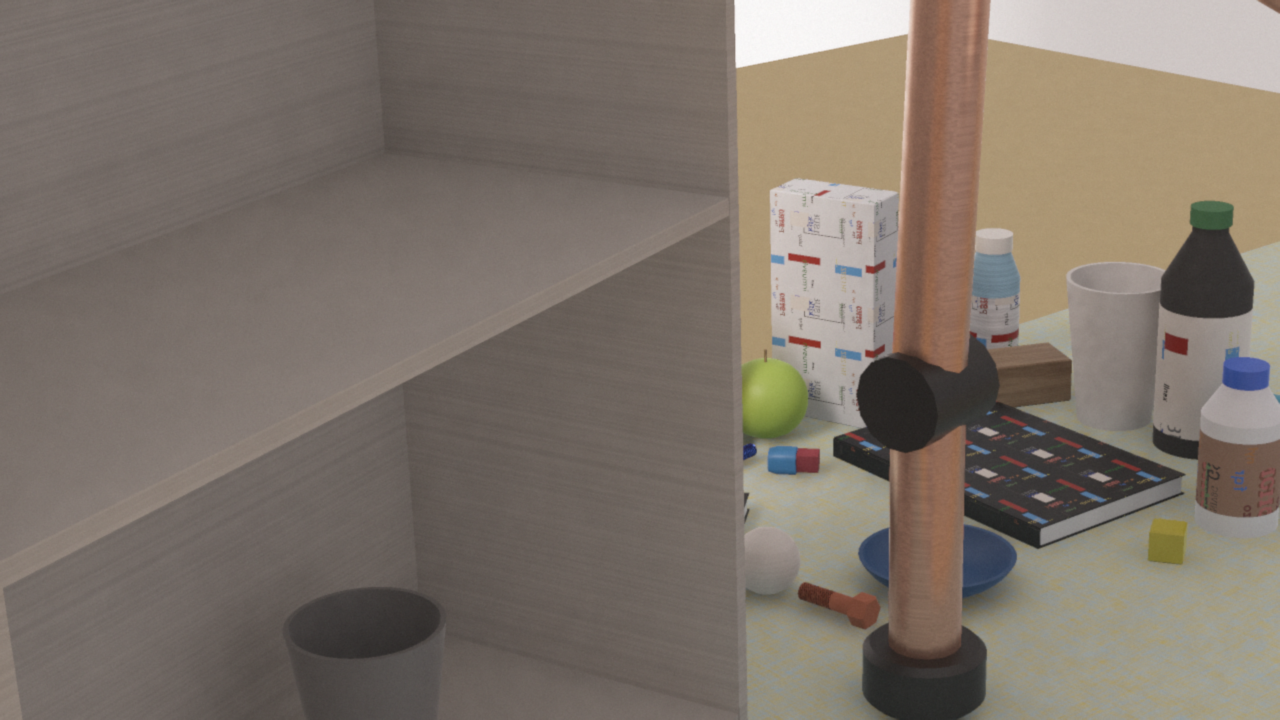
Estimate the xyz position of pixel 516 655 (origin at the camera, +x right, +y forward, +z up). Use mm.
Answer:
(-74, 1263, -177)

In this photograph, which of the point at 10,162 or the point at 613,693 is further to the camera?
the point at 613,693

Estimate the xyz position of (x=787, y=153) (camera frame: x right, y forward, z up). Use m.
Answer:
(0.427, 6.096, 0.598)

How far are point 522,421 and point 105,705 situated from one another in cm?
28.2

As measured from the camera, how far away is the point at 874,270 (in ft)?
5.13

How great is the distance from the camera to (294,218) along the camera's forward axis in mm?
1075

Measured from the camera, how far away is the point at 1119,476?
4.830 ft

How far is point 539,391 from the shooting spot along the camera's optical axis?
1.19 m

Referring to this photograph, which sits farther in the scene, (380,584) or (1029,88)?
(1029,88)

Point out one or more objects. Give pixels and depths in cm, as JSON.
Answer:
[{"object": "cup", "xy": [1114, 342], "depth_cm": 156.0}]

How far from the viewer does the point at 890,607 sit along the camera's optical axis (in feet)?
3.92

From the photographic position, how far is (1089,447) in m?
1.52

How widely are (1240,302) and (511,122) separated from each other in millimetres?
616

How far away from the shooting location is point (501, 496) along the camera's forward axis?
1232 millimetres

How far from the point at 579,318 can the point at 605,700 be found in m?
0.22

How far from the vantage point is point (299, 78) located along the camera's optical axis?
3.691ft

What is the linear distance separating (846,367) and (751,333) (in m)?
3.02

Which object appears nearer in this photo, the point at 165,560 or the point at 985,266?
the point at 165,560
